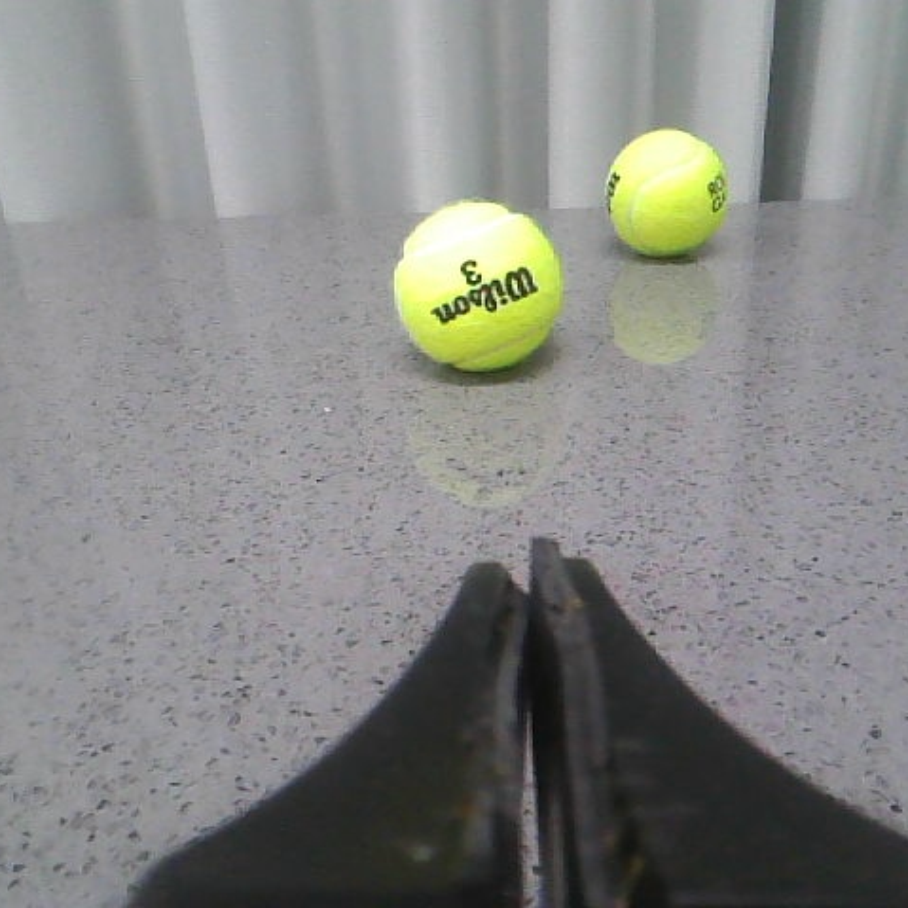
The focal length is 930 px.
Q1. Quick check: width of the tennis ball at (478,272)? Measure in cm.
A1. 6.5

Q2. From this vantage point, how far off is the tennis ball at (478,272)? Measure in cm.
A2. 34.6

